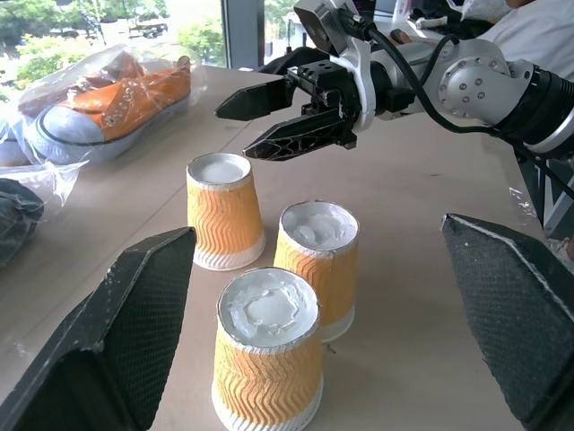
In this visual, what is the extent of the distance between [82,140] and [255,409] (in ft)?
1.16

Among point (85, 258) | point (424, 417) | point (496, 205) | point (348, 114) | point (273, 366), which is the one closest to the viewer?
point (273, 366)

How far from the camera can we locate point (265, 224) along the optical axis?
356 mm

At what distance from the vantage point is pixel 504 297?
0.237 ft

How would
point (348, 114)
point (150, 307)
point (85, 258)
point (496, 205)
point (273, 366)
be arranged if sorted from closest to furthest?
point (150, 307)
point (273, 366)
point (348, 114)
point (85, 258)
point (496, 205)

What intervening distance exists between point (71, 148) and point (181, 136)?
146mm

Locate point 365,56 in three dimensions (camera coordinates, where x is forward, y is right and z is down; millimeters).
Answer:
(244, 55, -111)

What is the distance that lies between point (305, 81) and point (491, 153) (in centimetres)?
33.5

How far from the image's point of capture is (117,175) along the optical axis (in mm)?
418

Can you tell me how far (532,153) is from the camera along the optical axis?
11.98 inches

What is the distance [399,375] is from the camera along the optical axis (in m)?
0.24

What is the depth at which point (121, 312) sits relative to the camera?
0.200 feet

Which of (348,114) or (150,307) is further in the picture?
(348,114)

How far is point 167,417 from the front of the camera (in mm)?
208

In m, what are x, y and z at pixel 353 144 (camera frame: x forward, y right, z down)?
(0.281, 0.054, -0.057)

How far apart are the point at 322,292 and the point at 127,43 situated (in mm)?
512

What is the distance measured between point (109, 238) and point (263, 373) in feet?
0.75

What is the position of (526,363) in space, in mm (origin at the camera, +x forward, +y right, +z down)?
(66, 46, 28)

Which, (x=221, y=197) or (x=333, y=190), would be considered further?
(x=333, y=190)

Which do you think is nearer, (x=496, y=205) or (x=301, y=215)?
(x=301, y=215)

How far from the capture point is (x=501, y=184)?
0.42 m

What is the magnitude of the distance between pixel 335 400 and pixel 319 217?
0.12 m

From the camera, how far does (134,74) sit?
497mm
